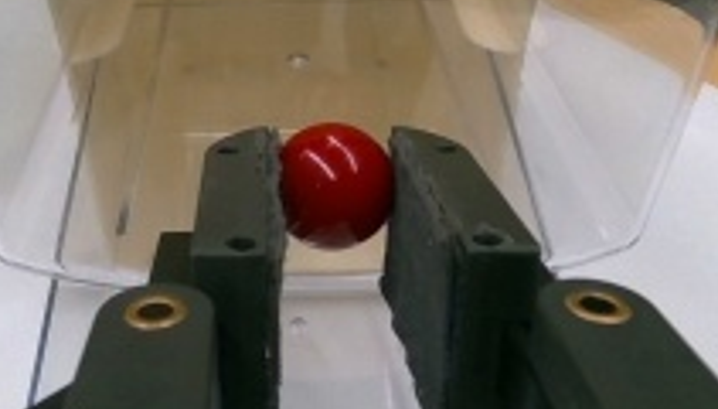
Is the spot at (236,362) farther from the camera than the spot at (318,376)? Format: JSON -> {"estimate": false}
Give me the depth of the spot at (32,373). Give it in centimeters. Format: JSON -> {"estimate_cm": 23.6}
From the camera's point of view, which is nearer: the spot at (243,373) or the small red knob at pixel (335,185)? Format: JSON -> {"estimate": "spot at (243,373)"}
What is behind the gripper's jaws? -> A clear, see-through plastic container is behind the jaws.
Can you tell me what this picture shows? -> A dark robotic gripper holds a shiny red ball between its two jaws, with a clear plastic container behind it on a light surface.
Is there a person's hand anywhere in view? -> No, no hand is visible.
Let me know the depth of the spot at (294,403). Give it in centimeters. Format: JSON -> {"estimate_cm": 23.6}
